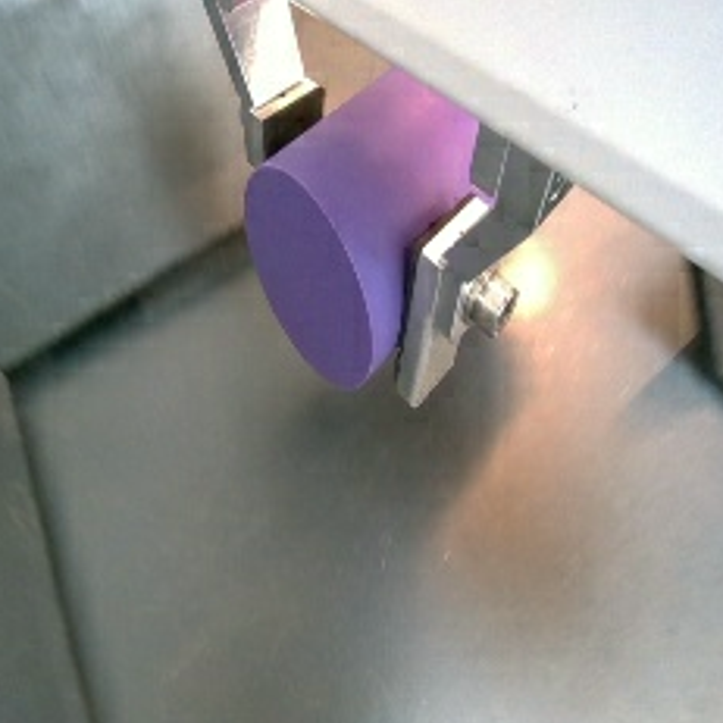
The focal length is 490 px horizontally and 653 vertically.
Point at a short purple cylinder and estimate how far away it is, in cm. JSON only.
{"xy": [333, 220], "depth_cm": 11.6}
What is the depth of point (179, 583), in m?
0.146
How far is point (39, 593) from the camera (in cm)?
13.5
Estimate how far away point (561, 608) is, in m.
0.136
